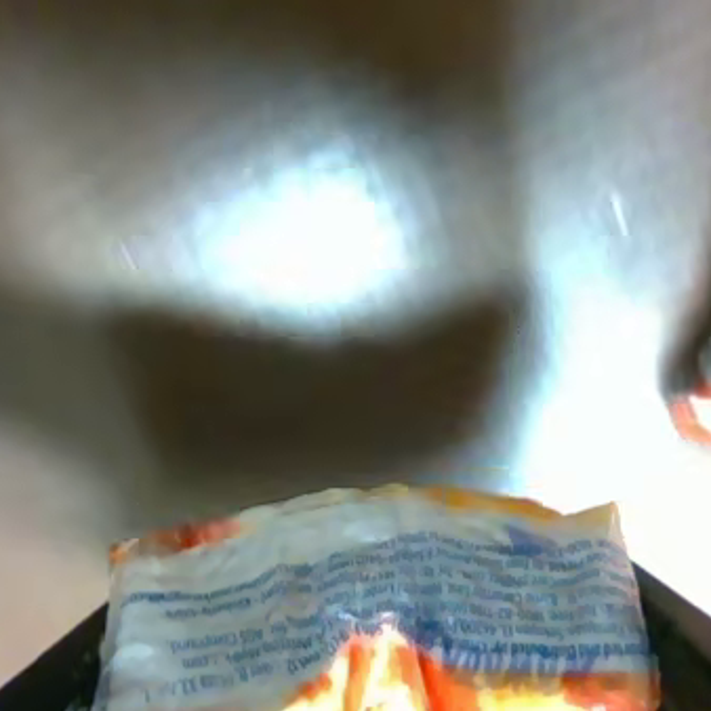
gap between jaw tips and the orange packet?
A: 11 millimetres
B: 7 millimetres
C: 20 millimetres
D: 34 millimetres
D
